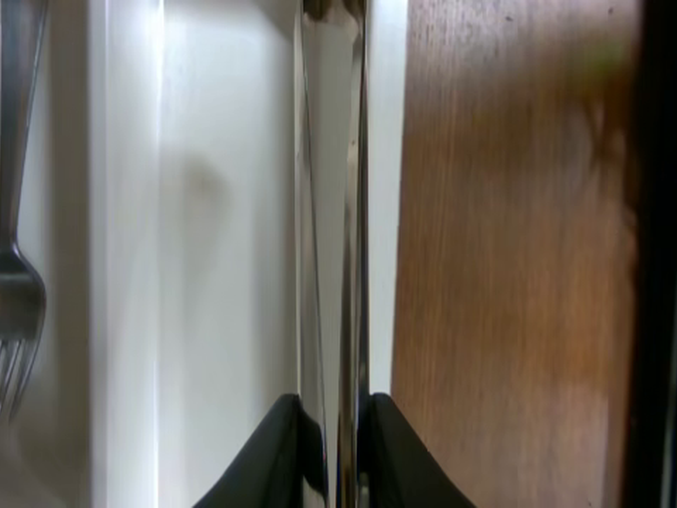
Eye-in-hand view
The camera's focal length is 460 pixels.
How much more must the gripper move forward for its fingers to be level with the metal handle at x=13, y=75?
5.1in.
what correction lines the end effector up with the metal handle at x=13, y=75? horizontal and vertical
Left: 5.3in; up: 2.2in.
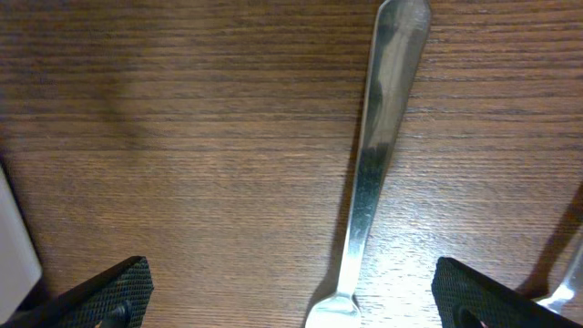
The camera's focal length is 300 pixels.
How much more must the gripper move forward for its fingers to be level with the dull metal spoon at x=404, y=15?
1.7in.
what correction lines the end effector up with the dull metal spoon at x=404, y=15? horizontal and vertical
Right: 1.6in; up: 3.0in.
